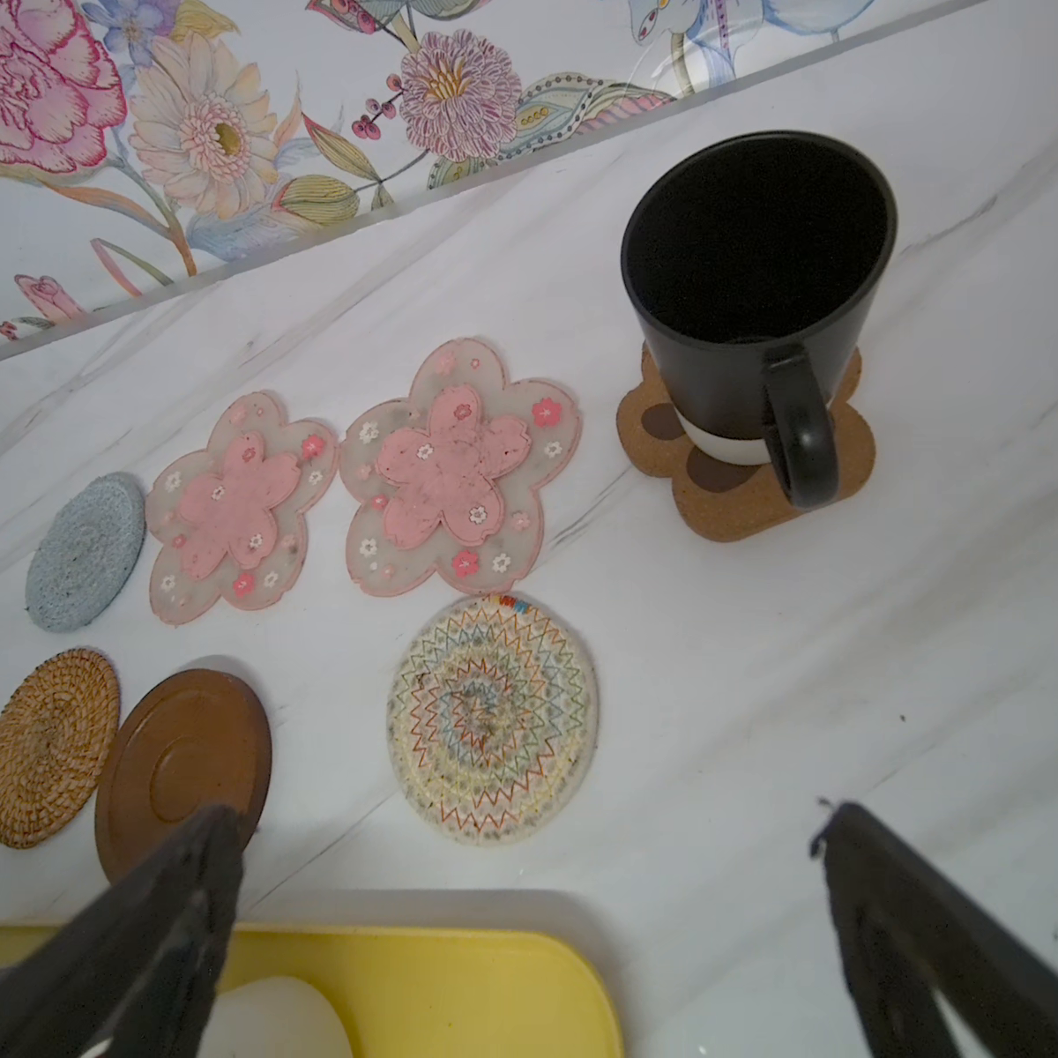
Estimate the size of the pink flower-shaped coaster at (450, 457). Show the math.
True size ≈ 14.3 cm
Opposite edges: (408, 590), (492, 349)
Apparent size = √((492 - 408)² + (590 - 349)²) = 255 px
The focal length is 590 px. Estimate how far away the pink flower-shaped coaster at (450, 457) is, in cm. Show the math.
Distance from the camera = focal length × true size / apparent size = 590 × 14.3 / 255 = 33.1 cm
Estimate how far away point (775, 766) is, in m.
0.235
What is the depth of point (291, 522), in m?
0.368
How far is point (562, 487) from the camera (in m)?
0.314
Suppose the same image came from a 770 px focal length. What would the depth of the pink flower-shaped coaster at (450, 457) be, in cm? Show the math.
Distance from the camera = focal length × true size / apparent size = 770 × 14.3 / 255 = 43.2 cm
